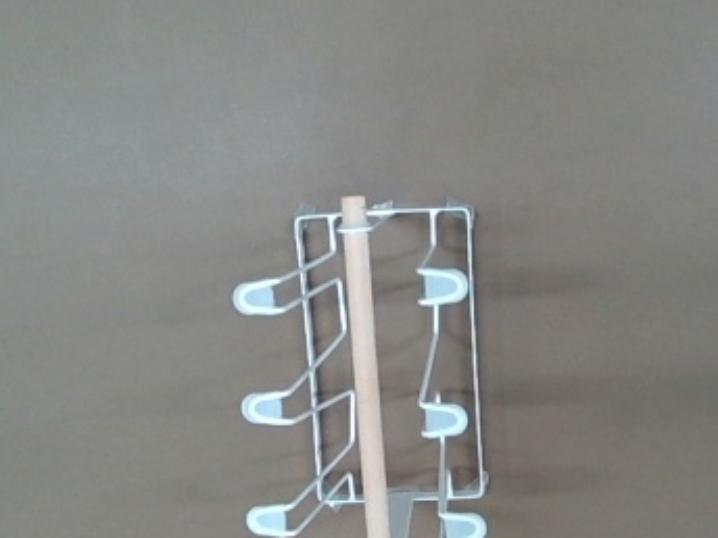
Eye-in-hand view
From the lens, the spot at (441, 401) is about 0.629 m away.
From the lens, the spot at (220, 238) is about 0.640 m away.
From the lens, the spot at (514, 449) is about 0.627 m away.
